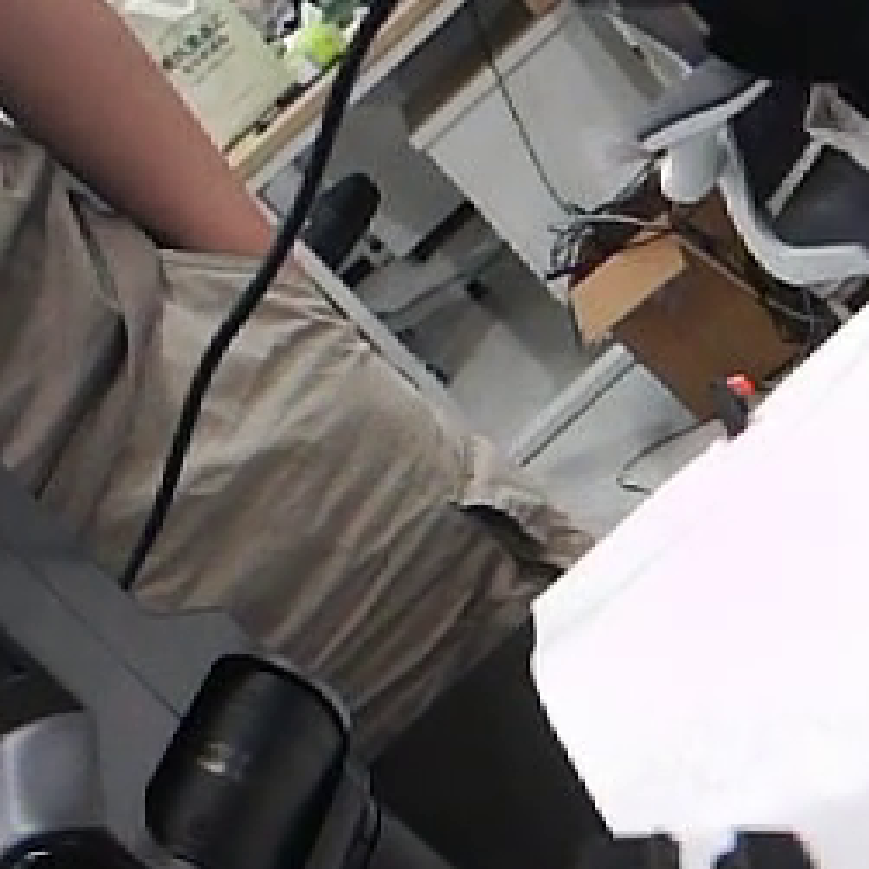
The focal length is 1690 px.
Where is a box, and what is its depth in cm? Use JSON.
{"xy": [666, 299], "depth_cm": 258.5}
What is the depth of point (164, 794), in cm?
47.1
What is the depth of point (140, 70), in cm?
81.7
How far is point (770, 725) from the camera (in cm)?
58.9
